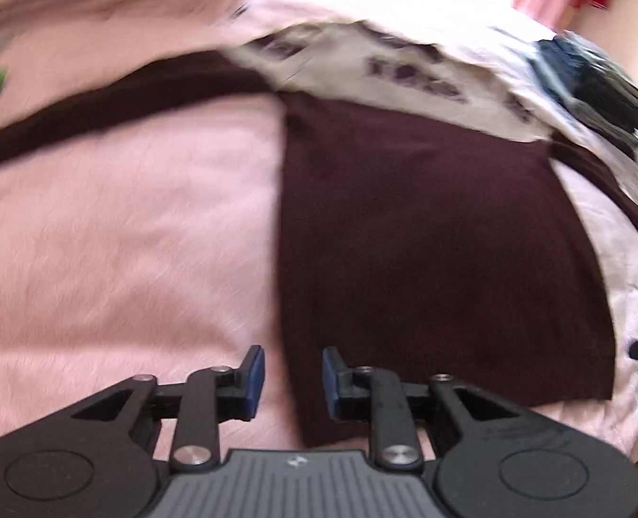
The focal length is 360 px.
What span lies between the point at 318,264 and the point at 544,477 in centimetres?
23.3

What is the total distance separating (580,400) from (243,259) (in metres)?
0.353

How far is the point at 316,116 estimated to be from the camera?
38.2cm

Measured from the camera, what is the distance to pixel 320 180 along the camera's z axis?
0.325 m

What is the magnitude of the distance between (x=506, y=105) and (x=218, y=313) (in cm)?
58.6

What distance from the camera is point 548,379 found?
0.269 metres

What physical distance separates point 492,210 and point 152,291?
342 mm

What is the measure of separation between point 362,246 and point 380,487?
24.6 cm

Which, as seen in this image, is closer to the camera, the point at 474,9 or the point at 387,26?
the point at 387,26

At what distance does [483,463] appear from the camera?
2.11 inches

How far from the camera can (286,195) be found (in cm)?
30.7

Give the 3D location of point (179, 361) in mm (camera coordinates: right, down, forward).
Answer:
(-91, 67, 213)

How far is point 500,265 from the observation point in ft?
1.045

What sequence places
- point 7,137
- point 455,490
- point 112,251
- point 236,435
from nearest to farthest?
point 455,490, point 236,435, point 112,251, point 7,137

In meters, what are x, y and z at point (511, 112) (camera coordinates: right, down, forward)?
(0.336, -0.255, 0.514)

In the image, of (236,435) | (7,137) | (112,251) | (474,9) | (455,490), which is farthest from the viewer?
(474,9)

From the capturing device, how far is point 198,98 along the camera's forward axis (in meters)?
0.363

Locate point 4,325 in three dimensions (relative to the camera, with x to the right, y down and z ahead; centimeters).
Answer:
(-24.2, 5.0, 19.0)

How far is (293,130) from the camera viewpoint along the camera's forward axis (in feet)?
1.185

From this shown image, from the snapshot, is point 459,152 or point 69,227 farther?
point 459,152

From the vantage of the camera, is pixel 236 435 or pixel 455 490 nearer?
pixel 455 490

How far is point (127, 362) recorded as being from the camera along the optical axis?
204mm

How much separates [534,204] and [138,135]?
0.467 m
